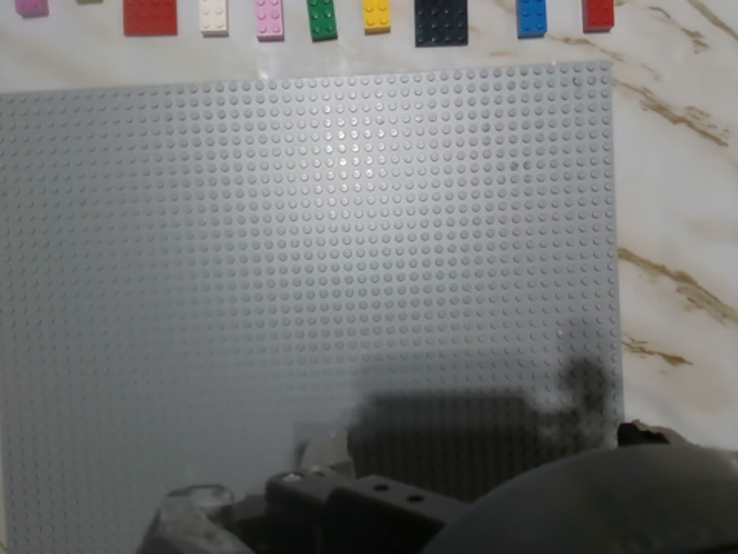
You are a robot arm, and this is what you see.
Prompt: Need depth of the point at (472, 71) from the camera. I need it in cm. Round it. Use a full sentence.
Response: The distance from the camera to the point at (472, 71) is 42 centimeters.

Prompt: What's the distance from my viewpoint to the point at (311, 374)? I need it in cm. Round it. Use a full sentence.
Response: The range from the camera to the point at (311, 374) is 43 centimeters.

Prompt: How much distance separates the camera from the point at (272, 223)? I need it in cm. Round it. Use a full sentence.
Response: The point at (272, 223) is at a depth of 42 centimeters.

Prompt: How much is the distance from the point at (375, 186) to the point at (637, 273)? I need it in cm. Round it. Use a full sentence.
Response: The 3D distance between the point at (375, 186) and the point at (637, 273) comes to 17 centimeters.

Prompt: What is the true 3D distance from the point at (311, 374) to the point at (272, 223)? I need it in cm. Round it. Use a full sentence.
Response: The real-world distance between the point at (311, 374) and the point at (272, 223) is approximately 10 centimeters.

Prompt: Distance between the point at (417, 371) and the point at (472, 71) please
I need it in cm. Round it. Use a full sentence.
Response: The distance of the point at (417, 371) from the point at (472, 71) is about 18 centimeters.

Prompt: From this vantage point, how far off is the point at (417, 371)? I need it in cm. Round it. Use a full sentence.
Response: The image puts the point at (417, 371) at a depth of 43 centimeters.

